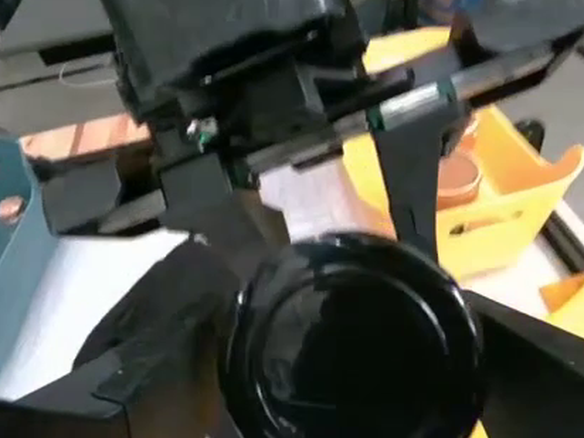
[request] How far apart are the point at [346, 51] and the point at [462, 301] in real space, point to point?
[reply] 8.5cm
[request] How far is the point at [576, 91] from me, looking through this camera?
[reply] 201.6cm
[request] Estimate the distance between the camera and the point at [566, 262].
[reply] 43.8cm
